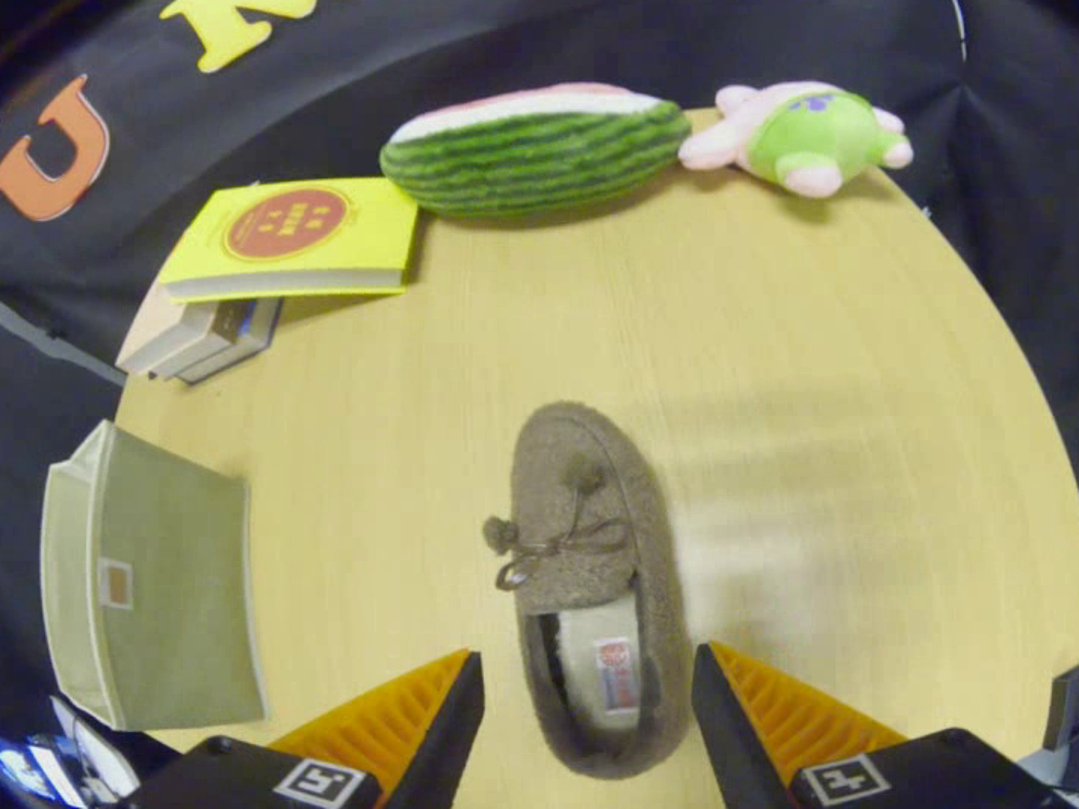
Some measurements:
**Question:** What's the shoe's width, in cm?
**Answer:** 8.0 cm

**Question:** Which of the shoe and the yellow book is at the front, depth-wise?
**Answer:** The shoe is nearer the lens.

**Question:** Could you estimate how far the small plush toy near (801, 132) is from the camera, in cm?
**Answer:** That's 26.7 cm.

